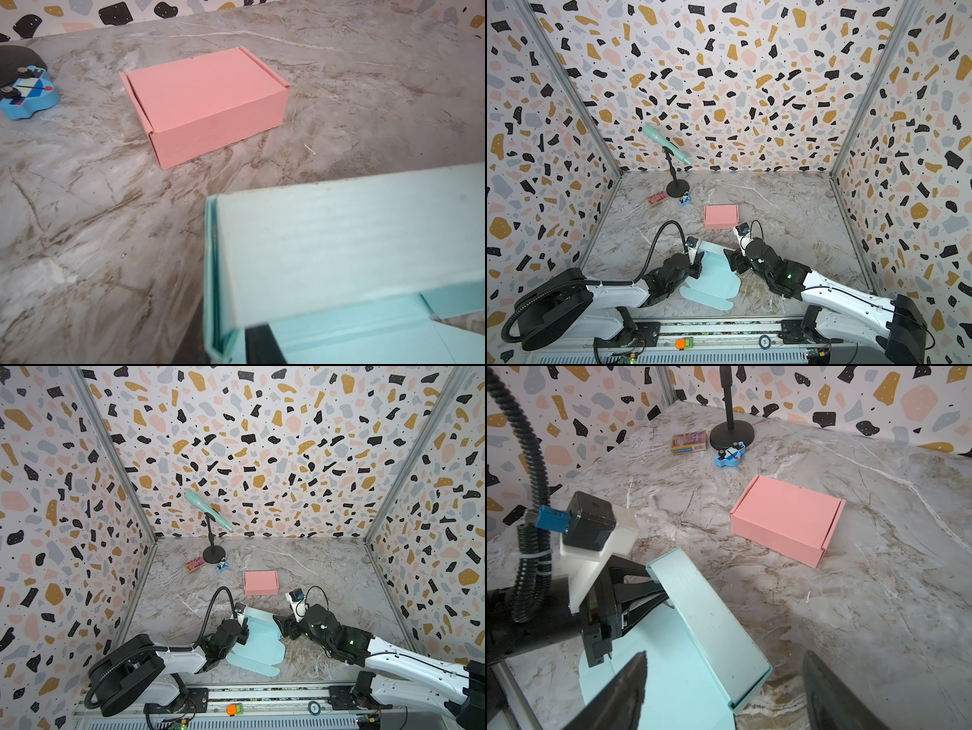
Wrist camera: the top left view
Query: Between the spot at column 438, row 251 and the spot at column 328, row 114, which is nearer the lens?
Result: the spot at column 438, row 251
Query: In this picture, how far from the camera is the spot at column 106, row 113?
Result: 24 centimetres
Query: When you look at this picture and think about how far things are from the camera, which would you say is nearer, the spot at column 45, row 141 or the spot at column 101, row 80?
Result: the spot at column 45, row 141
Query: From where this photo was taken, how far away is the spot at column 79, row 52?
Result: 32 centimetres
